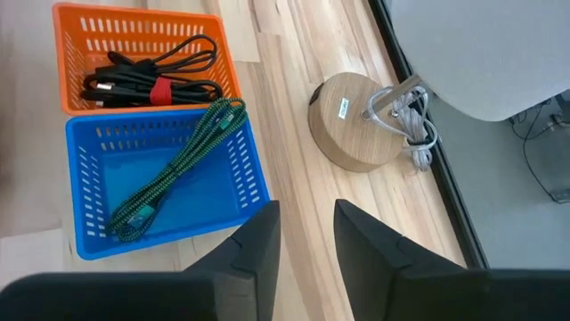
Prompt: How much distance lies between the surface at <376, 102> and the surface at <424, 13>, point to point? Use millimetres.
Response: ~154 mm.

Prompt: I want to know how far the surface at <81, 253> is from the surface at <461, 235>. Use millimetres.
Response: ~467 mm.

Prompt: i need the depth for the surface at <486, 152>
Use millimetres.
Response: ~2018 mm.

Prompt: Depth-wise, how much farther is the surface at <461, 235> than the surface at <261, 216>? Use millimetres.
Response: ~337 mm.

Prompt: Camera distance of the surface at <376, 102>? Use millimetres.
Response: ~368 mm.

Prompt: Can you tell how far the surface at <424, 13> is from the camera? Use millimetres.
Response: ~220 mm.

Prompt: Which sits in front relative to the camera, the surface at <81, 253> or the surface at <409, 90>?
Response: The surface at <81, 253>.

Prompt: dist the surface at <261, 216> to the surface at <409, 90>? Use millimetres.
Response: ~304 mm.

